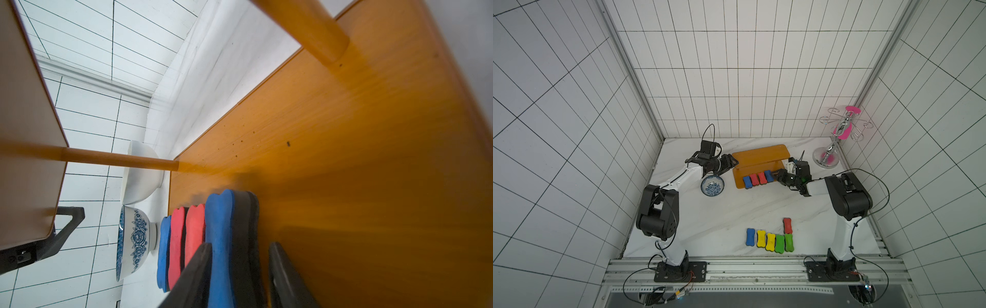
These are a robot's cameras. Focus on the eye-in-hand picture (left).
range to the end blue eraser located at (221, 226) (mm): 106
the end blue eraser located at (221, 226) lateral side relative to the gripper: left
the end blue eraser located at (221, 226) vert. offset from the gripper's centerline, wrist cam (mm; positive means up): +3
